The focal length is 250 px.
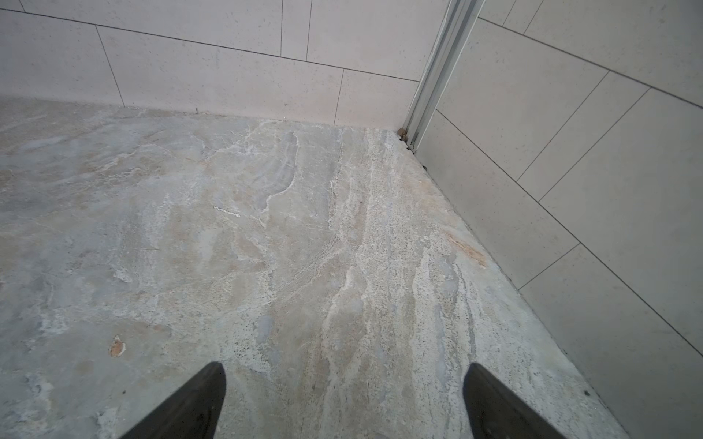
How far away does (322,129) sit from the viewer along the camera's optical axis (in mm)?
399

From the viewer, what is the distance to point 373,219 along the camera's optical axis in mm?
286

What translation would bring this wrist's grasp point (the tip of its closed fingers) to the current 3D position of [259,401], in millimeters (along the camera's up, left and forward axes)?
(-45, 48, 59)

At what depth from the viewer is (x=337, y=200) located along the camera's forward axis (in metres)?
0.294

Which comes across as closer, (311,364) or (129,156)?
(311,364)

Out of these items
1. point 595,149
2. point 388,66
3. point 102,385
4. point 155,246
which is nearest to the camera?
point 102,385

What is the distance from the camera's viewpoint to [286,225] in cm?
25.2

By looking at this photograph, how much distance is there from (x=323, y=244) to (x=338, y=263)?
2.6cm

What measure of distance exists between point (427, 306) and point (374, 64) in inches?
14.42

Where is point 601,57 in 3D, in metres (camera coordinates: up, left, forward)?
(0.164, -0.256, 0.242)

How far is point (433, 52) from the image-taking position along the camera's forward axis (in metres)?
0.404

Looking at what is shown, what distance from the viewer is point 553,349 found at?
0.742 ft

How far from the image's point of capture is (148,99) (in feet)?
1.158

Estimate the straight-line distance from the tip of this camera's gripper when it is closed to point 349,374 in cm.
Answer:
9.1

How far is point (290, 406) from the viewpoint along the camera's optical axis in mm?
156

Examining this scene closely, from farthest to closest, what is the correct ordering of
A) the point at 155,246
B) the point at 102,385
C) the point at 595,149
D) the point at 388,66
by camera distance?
1. the point at 388,66
2. the point at 595,149
3. the point at 155,246
4. the point at 102,385

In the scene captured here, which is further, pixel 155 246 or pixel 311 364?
pixel 155 246

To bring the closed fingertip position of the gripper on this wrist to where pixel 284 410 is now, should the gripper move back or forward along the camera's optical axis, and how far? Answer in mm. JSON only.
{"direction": "forward", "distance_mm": 59}

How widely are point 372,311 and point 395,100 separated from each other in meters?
0.385

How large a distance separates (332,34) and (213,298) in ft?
1.220

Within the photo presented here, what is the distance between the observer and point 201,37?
0.324 m

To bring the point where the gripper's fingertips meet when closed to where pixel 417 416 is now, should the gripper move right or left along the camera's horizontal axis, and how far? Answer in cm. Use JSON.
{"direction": "right", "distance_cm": 5.5}

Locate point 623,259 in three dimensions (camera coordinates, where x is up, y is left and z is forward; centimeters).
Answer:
(-2.0, -27.2, 23.6)

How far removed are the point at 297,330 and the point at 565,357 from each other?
0.243 m

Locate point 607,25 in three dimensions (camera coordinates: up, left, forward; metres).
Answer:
(0.189, -0.255, 0.237)

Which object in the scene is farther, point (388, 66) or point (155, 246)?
point (388, 66)

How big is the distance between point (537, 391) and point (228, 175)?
349mm
